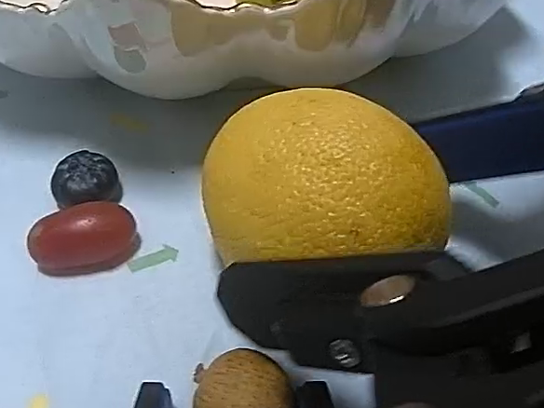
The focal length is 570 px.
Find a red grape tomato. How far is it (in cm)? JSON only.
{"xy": [83, 237], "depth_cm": 15.1}
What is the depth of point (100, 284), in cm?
15.3
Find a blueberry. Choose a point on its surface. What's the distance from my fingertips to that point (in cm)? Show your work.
Where the fingertips would meet: at (229, 404), depth ~ 13.1 cm
Blueberry: at (86, 178), depth ~ 16.5 cm
Ahead = object depth - fingertip depth = 16.5 - 13.1 = 3.4 cm
Right of the fingertips ~ -4.3 cm
Down from the fingertips ~ -5.8 cm
Distance = sqrt(ahead**2 + right**2 + down**2) = sqrt(3.4**2 + (-4.3)**2 + (-5.8)**2) = 8.0 cm
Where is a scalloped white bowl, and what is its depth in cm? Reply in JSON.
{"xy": [146, 60], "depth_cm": 14.7}
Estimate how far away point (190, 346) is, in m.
0.140
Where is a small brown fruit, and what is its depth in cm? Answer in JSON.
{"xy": [244, 401], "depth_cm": 11.1}
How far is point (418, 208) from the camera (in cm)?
10.9
